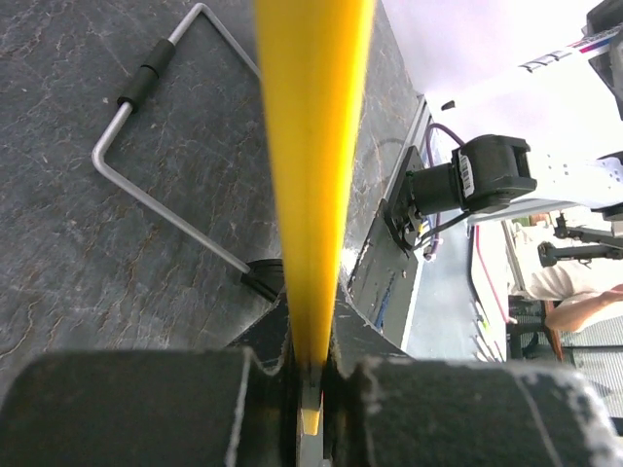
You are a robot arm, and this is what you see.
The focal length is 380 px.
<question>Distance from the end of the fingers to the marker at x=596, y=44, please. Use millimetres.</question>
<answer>181 mm</answer>
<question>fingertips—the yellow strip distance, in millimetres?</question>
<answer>120 mm</answer>
